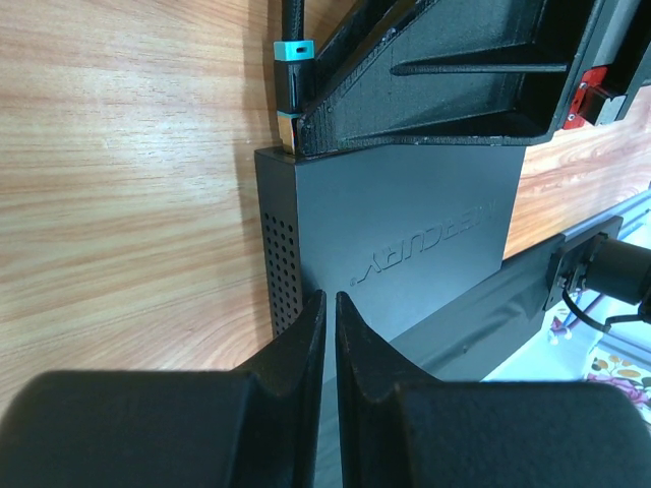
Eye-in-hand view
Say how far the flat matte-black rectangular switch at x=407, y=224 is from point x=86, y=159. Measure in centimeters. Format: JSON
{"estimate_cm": 11.9}
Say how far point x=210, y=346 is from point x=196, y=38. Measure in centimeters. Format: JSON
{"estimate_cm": 10.9}
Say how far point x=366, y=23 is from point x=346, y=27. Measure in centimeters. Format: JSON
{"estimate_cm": 0.6}
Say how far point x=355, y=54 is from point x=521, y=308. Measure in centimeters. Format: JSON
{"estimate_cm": 33.4}
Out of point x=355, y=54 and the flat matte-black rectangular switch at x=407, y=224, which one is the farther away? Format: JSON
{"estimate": "flat matte-black rectangular switch at x=407, y=224"}
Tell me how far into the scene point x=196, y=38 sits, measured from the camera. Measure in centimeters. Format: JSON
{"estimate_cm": 11.5}
